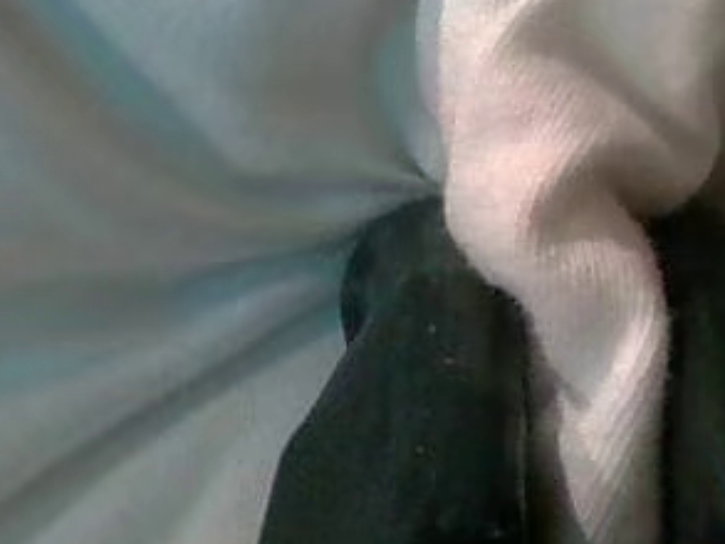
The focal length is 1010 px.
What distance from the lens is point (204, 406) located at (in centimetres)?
9.7

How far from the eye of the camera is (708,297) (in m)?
0.063

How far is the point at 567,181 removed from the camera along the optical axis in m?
0.064

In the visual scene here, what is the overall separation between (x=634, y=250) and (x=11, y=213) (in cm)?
4.8

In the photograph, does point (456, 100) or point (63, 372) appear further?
point (63, 372)

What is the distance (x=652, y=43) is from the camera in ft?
0.218

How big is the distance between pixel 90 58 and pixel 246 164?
0.049 feet

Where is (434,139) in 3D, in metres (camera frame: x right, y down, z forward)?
(0.006, -0.011, 0.081)

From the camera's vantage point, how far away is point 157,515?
0.311ft

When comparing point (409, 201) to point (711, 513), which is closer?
point (711, 513)

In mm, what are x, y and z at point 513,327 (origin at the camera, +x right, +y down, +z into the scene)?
(10, 4, 65)

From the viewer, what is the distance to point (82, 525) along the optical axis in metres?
0.095

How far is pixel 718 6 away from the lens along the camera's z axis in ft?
0.218

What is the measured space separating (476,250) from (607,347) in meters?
0.011

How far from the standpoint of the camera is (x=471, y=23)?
7.1cm

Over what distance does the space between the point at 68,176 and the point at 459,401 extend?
0.038m

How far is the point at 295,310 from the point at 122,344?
0.016 m

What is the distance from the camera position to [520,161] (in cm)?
6.5

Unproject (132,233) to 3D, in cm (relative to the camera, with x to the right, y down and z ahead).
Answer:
(-1.9, -0.3, 8.7)

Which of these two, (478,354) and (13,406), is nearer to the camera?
(478,354)
